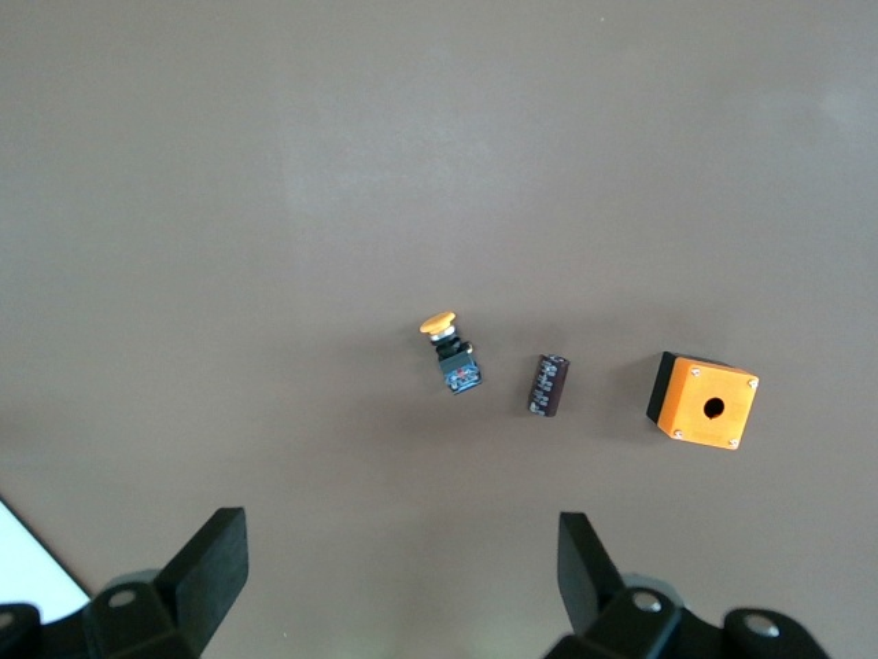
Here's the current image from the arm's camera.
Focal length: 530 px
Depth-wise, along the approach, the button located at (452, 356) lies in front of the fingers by 38.0 centimeters.
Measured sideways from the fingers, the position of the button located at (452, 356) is 2.4 centimeters right.
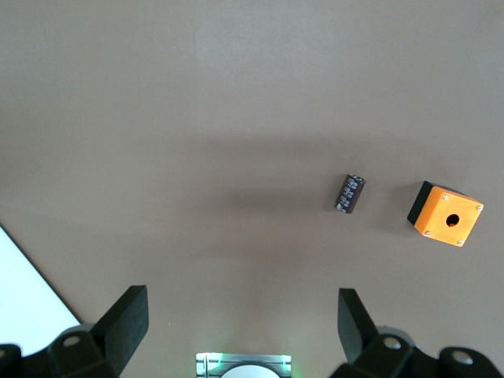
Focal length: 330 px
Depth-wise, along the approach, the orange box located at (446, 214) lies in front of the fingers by 33.6 centimeters.
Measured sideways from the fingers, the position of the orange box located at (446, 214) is 29.4 centimeters right.
